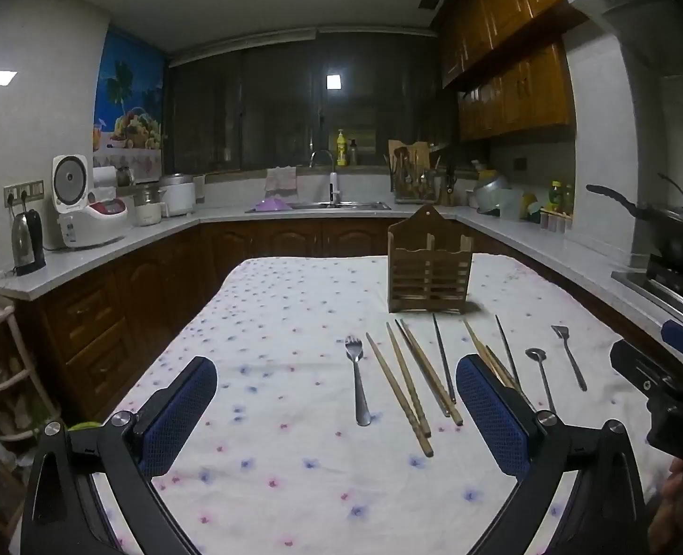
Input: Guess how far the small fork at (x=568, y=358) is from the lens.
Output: Approximately 32.7 cm.
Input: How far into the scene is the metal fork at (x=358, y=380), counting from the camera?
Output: 33.8 cm or so.
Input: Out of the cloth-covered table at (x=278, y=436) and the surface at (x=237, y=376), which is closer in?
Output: The cloth-covered table at (x=278, y=436) is closest.
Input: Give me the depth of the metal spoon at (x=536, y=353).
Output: Somewhere near 35.1 cm.
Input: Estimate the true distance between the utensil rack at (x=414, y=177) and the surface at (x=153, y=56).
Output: It comes to 234.3 cm.
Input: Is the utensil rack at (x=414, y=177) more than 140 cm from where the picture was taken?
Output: Yes.
